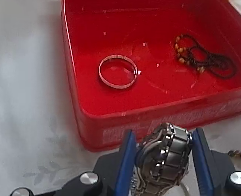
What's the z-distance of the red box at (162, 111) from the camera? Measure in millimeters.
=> 191 mm.
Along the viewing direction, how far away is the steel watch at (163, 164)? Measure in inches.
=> 4.5 in.
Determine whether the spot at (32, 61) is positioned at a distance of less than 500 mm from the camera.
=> Yep.
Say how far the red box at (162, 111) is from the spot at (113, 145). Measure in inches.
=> 2.5 in.
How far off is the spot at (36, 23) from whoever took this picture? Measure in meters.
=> 0.321 m.
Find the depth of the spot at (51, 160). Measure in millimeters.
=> 215 mm.
